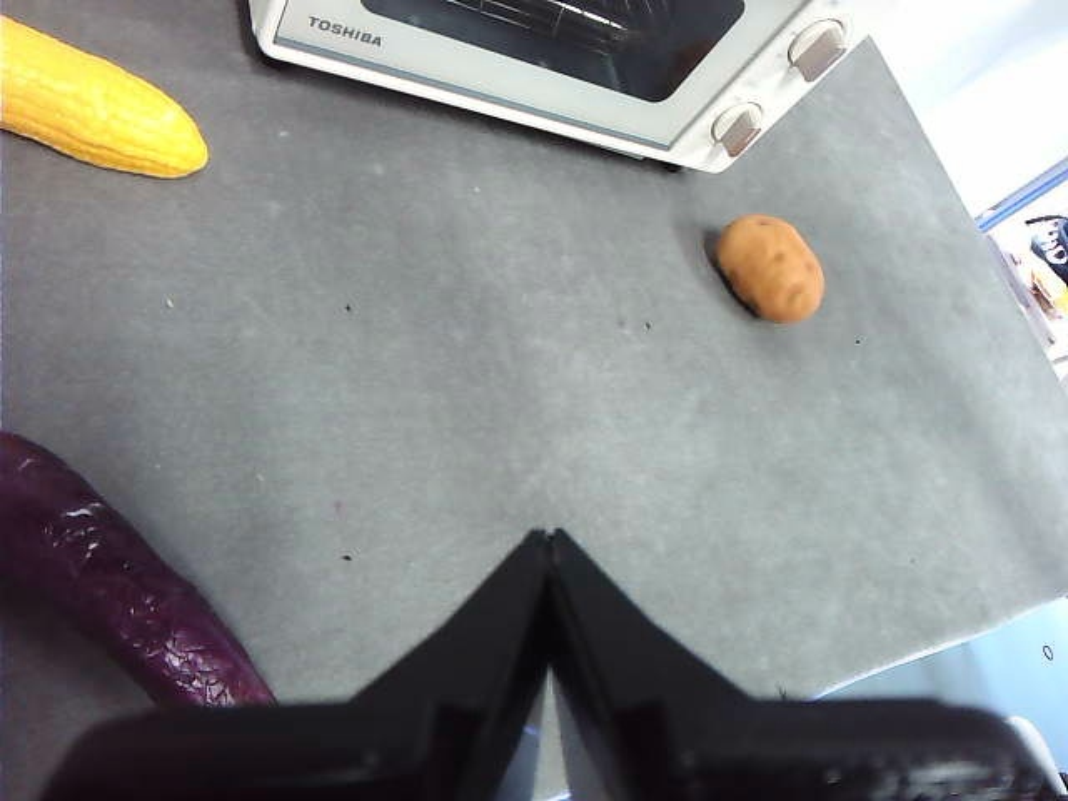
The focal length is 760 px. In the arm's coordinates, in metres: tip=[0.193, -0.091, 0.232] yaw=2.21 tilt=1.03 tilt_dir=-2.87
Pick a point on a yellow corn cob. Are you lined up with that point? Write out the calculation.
Yellow corn cob: at (69, 99)
Going straight down, the gripper lands at: (245, 760)
Offset right in the picture ≈ -0.136 m
Offset up in the picture ≈ 0.248 m
Picture right, in the arm's axes = (cos(yaw), sin(yaw)) = (cos(2.21), sin(2.21)) = (-0.597, 0.803)
Picture up, in the arm's axes = (-sin(yaw), cos(yaw)) = (-0.803, -0.597)
Move = offset right × picture right + offset up × picture up = -0.136 × (-0.597, 0.803) + 0.248 × (-0.803, -0.597) = (-0.118, -0.257) m
Goal = tip + move = (0.193, -0.091) + (-0.118, -0.257) = (0.075, -0.348) m
Distance to move = √((-0.118)² + (-0.257)²) = 0.283 m
Lined up (within 0.02 m)? 0.283 ≥ 0.02, so no
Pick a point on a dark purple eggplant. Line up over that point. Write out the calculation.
Dark purple eggplant: at (69, 546)
Going straight down, the gripper lands at: (245, 760)
Offset right in the picture ≈ -0.077 m
Offset up in the picture ≈ 0.054 m
Picture right, in the arm's axes = (cos(yaw), sin(yaw)) = (cos(2.21), sin(2.21)) = (-0.597, 0.803)
Picture up, in the arm's axes = (-sin(yaw), cos(yaw)) = (-0.803, -0.597)
Move = offset right × picture right + offset up × picture up = -0.077 × (-0.597, 0.803) + 0.054 × (-0.803, -0.597) = (0.003, -0.094) m
Goal = tip + move = (0.193, -0.091) + (0.003, -0.094) = (0.196, -0.185) m
Distance to move = √(0.003² + (-0.094)²) = 0.094 m
Lined up to begin with (within 0.02 m)? 0.094 ≥ 0.02, so no
